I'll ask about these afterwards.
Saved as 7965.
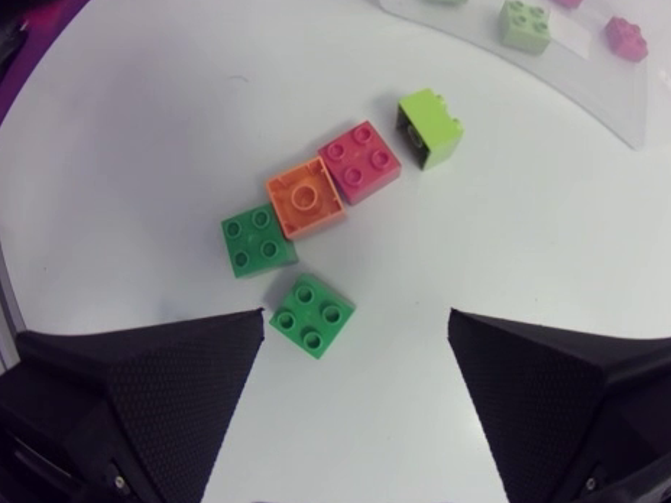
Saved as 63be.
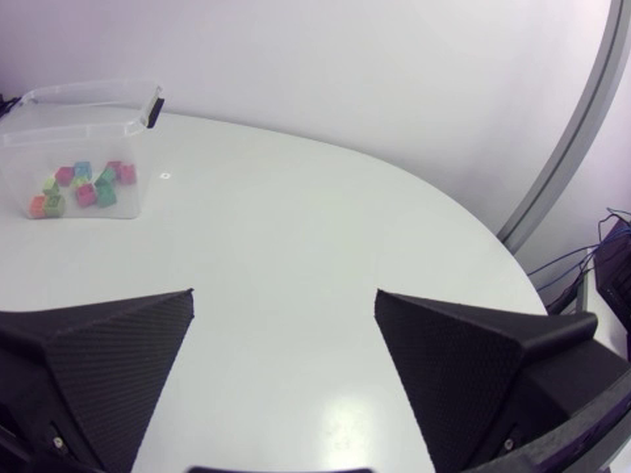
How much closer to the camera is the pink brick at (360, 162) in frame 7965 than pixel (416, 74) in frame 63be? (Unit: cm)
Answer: 43.6 cm
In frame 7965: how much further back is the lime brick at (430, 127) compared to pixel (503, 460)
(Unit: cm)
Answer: ~8.0 cm
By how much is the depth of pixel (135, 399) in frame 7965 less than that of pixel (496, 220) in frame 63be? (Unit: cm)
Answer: 84.6 cm
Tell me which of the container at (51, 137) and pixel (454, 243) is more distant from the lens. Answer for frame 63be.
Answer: pixel (454, 243)
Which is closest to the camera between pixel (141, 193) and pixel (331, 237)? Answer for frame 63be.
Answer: pixel (141, 193)
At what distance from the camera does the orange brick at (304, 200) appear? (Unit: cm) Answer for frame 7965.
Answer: ~16.5 cm
